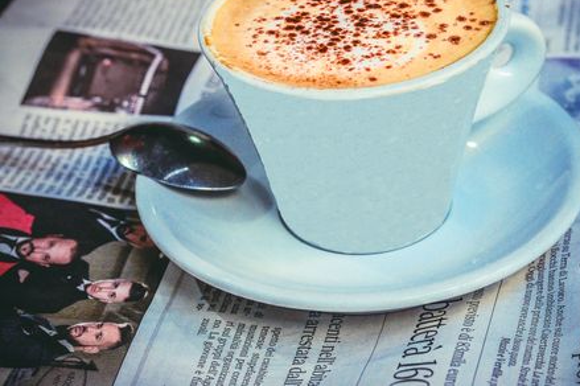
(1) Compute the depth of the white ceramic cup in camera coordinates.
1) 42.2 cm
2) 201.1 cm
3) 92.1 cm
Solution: 1
